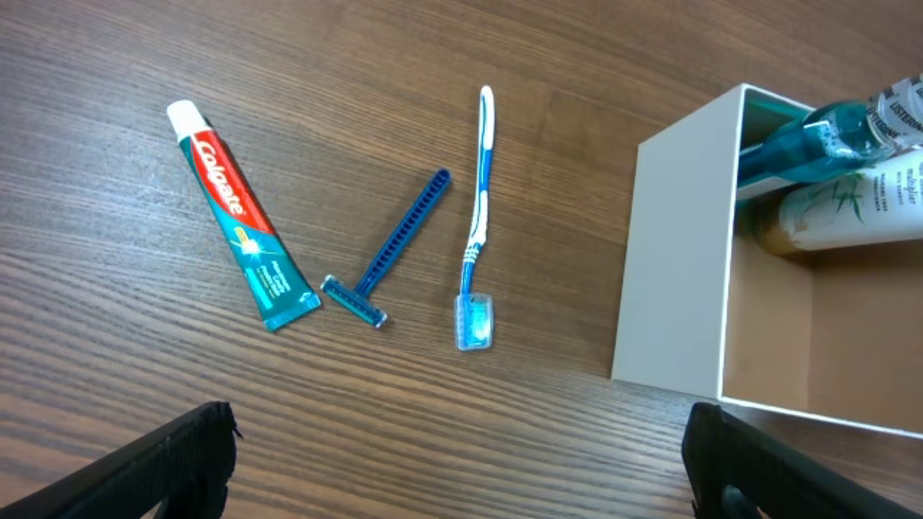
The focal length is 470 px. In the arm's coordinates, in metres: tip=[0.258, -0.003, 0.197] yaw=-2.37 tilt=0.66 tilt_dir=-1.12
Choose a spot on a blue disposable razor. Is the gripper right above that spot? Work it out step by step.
Blue disposable razor: at (351, 297)
Going straight down, the gripper lands at: (379, 364)
Offset right in the image ≈ -0.020 m
Offset up in the image ≈ 0.041 m
Image right, in the arm's axes = (cos(yaw), sin(yaw)) = (cos(-2.37), sin(-2.37)) = (-0.717, -0.697)
Image up, in the arm's axes = (-sin(yaw), cos(yaw)) = (0.697, -0.717)
Move = offset right × image right + offset up × image up = -0.020 × (-0.717, -0.697) + 0.041 × (0.697, -0.717) = (0.043, -0.015) m
Goal = tip + move = (0.258, -0.003) + (0.043, -0.015) = (0.301, -0.018) m
Length of the move = √(0.043² + (-0.015)²) = 0.046 m
Lined up (within 0.02 m)? 0.046 ≥ 0.02, so no
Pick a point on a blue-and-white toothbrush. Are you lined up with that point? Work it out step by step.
Blue-and-white toothbrush: at (472, 303)
Going straight down, the gripper lands at: (379, 364)
Offset right in the image ≈ 0.058 m
Offset up in the image ≈ 0.040 m
Image right, in the arm's axes = (cos(yaw), sin(yaw)) = (cos(-2.37), sin(-2.37)) = (-0.717, -0.697)
Image up, in the arm's axes = (-sin(yaw), cos(yaw)) = (0.697, -0.717)
Move = offset right × image right + offset up × image up = 0.058 × (-0.717, -0.697) + 0.040 × (0.697, -0.717) = (-0.014, -0.069) m
Goal = tip + move = (0.258, -0.003) + (-0.014, -0.069) = (0.244, -0.072) m
Length of the move = √((-0.014)² + (-0.069)²) = 0.070 m
Lined up (within 0.02 m)? 0.070 ≥ 0.02, so no
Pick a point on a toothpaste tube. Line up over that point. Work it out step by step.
Toothpaste tube: at (286, 297)
Going straight down, the gripper lands at: (379, 364)
Offset right in the image ≈ -0.058 m
Offset up in the image ≈ 0.040 m
Image right, in the arm's axes = (cos(yaw), sin(yaw)) = (cos(-2.37), sin(-2.37)) = (-0.717, -0.697)
Image up, in the arm's axes = (-sin(yaw), cos(yaw)) = (0.697, -0.717)
Move = offset right × image right + offset up × image up = -0.058 × (-0.717, -0.697) + 0.040 × (0.697, -0.717) = (0.069, 0.012) m
Goal = tip + move = (0.258, -0.003) + (0.069, 0.012) = (0.327, 0.009) m
Length of the move = √(0.069² + 0.012²) = 0.070 m
Lined up before moving (within 0.02 m)? 0.070 ≥ 0.02, so no
